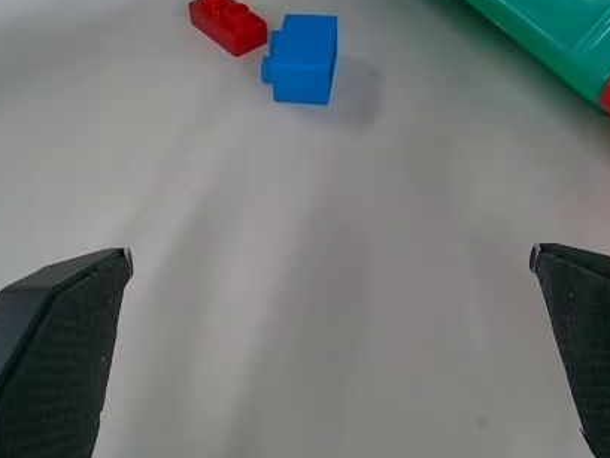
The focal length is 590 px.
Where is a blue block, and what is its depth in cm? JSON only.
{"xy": [300, 61], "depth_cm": 19.9}
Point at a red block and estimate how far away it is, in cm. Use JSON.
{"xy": [217, 14], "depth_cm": 23.2}
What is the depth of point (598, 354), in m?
0.082
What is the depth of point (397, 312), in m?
0.155
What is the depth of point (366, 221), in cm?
17.6
